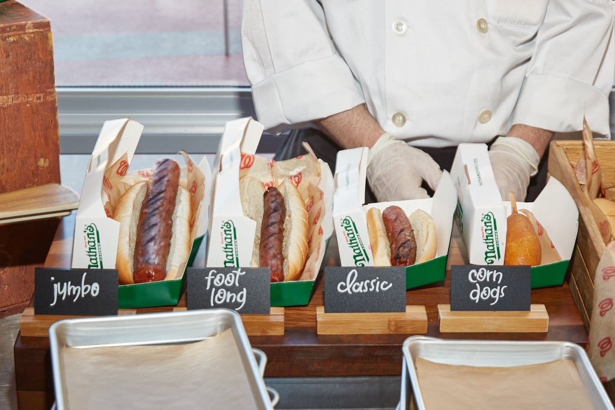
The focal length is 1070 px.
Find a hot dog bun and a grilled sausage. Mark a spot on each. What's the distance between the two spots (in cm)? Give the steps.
Hot dog bun: pixel (130, 232), depth ≈ 142.5 cm
Grilled sausage: pixel (156, 223), depth ≈ 139.6 cm
Difference across the image ≈ 4.1 cm
Depth difference = 142.5 − 139.6 = 2.9 cm
Straight-line distance = √(difference across the image² + depth difference²) = √(4.1² + 2.9²) = 5.0 cm
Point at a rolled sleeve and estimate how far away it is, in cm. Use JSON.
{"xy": [562, 105], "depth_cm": 177.6}
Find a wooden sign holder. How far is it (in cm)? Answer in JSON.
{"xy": [373, 322], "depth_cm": 129.4}
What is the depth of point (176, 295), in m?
1.331
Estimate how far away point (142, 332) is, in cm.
111.6
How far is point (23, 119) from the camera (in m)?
1.637
